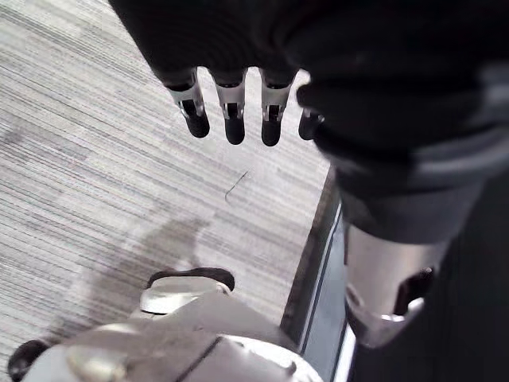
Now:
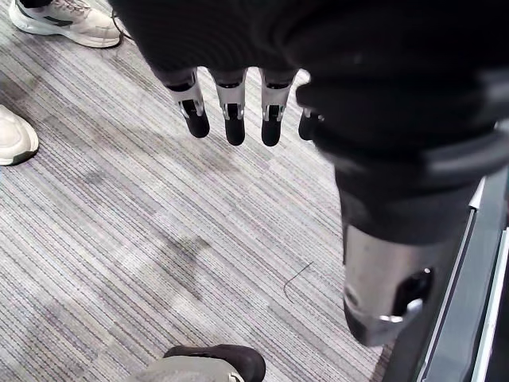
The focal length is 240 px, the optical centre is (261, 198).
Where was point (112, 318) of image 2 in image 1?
[78, 252]
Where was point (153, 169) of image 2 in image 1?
[70, 117]
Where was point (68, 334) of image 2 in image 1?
[43, 272]
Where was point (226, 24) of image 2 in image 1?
on the gripper
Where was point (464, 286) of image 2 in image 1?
hidden
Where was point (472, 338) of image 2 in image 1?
hidden
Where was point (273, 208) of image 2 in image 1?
hidden
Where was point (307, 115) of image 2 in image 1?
on the gripper
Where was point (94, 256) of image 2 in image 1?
[41, 207]
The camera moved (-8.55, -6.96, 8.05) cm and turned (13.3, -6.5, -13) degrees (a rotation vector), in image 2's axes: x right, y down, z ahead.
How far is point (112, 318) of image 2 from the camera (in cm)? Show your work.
In image 1: (78, 252)
Lens distortion: small
Corrected for the turn = (78, 252) rotated by (-13.3, 6.5, 13) degrees = (95, 267)
Disparity in y = 267 − 318 = -51 px
Pixels from centre = 267 − 198 = 69 px
Depth = (focal length × move down − pixels from centre × move ahead) ÷ disparity = (240 × (-6.96) − 69 × 8.05) ÷ (-51) = (-1670.4 − 555.45) ÷ (-51) = -2225.85 ÷ (-51) = 43.6 cm
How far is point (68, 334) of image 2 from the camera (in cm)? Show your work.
In image 1: (43, 272)
Lens distortion: small
Corrected for the turn = (43, 272) rotated by (-13.3, 6.5, 13) degrees = (58, 278)
Disparity in y = 278 − 334 = -56 px
Pixels from centre = 278 − 198 = 80 px
Depth = (focal length × move down − pixels from centre × move ahead) ÷ disparity = (240 × (-6.96) − 80 × 8.05) ÷ (-56) = (-1670.4 − 644) ÷ (-56) = -2314.4 ÷ (-56) = 41.3 cm
